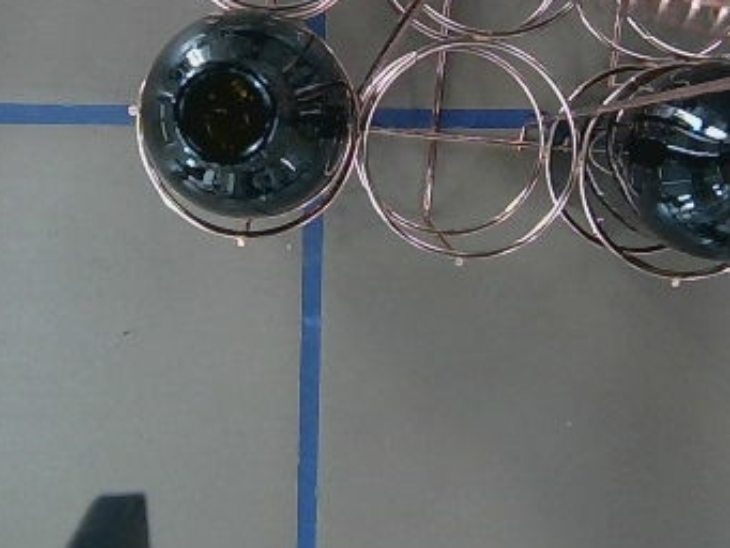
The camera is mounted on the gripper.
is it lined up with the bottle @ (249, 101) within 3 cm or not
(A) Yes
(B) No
B
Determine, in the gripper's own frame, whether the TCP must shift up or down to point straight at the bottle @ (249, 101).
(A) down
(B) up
B
